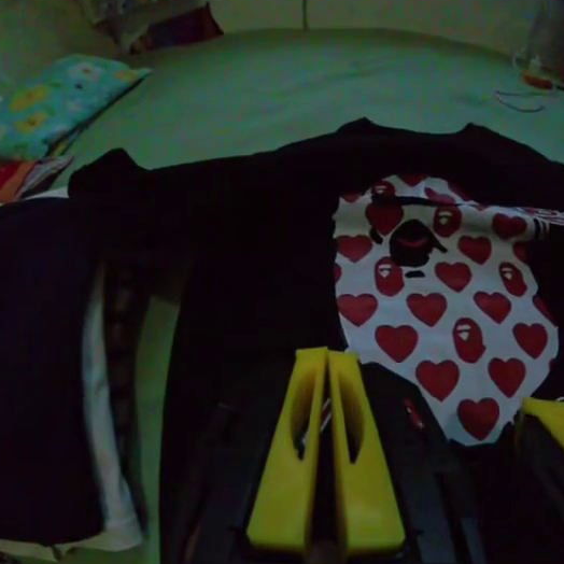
**Distance of point 463,314 from the lens in m? Format: JSON**
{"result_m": 0.321}

**I'd like to know the distance between point 78,524 and point 362,187. Give it in m. Format: JSON**
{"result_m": 0.554}

**Point 235,310 is how far from the camera in m? Format: JSON**
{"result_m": 0.372}

**Estimate the distance between the camera and point 362,187. Give it in m. Format: JSON**
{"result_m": 0.446}

**Point 147,470 or point 78,524, which one's closer? Format: JSON**
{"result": "point 78,524"}

**Depth estimate for point 243,366, please. Give it in m. Format: JSON**
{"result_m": 0.331}

**what is distance of point 81,470 to the camera
Give it in m. Format: JSON**
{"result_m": 0.231}

